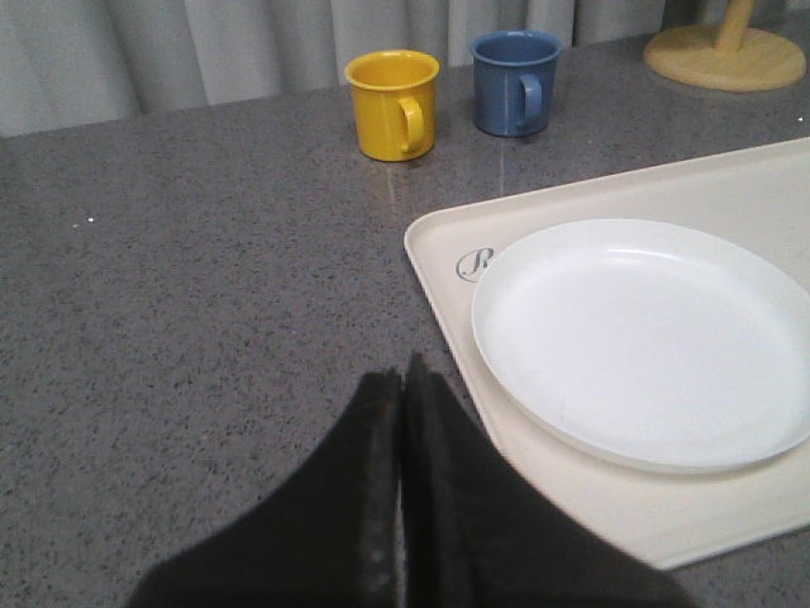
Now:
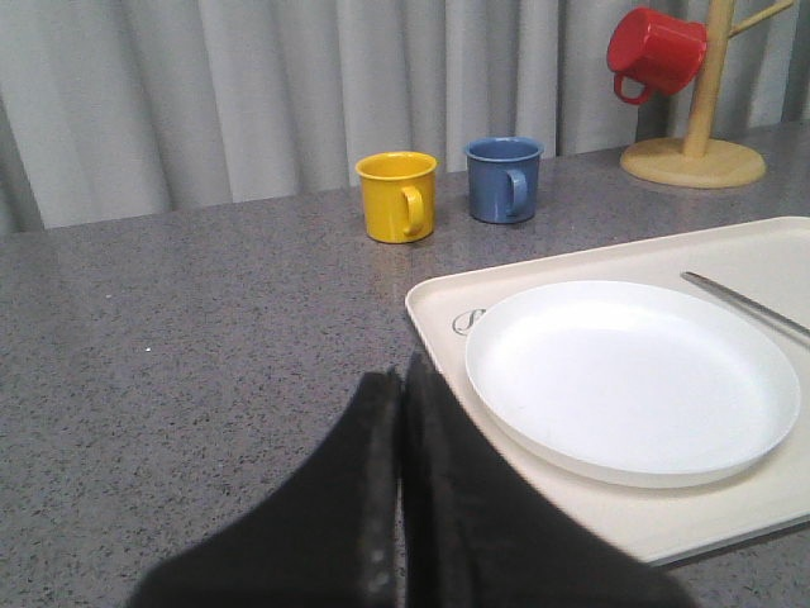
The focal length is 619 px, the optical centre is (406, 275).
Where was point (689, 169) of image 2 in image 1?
[721, 67]
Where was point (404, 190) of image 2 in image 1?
[401, 102]
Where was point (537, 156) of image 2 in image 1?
[554, 58]
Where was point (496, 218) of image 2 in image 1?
[505, 131]
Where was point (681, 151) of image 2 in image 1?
[714, 44]
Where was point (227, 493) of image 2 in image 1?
[213, 471]
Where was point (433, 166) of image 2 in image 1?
[435, 72]
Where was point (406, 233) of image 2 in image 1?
[404, 151]
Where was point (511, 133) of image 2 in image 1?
[523, 20]
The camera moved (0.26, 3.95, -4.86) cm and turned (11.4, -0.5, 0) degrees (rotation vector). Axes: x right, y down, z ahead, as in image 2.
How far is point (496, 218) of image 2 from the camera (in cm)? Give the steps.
Same point in image 1: (505, 131)
Lens distortion: small
Corrected for the turn = (505, 131) rotated by (-11.4, 0.5, 0) degrees = (508, 257)
Shift in y = 257 - 218 = 39 px
Pixels from centre = 257 - 275 = -18 px
Depth = (focal length * move down - pixels from centre * move ahead) / shift = (619 * 3.95 - (-18) * (-4.86)) / 39 = (2445.05 - 87.48) / 39 = 2357.57 / 39 = 60.5 cm
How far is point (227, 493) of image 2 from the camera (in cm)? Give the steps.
Same point in image 1: (213, 471)
Lens distortion: small
Corrected for the turn = (213, 471) rotated by (-11.4, 0.5, 0) degrees = (202, 617)
Shift in y = 617 - 493 = 124 px
Pixels from centre = 617 - 275 = 342 px
Depth = (focal length * move down - pixels from centre * move ahead) / shift = (619 * 3.95 - 342 * (-4.86)) / 124 = (2445.05 - (-1662.12)) / 124 = 4107.17 / 124 = 33.1 cm
